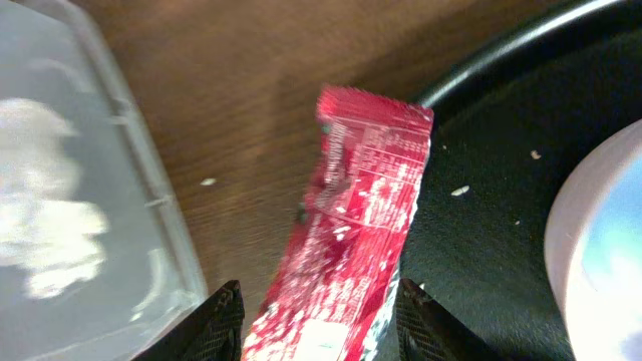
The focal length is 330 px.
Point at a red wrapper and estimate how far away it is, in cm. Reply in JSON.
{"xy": [326, 292], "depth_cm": 12.0}
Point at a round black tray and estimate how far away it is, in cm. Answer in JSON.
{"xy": [543, 95], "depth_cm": 12.4}
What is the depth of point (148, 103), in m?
0.17
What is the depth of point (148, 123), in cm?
17.5
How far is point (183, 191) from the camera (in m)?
0.17
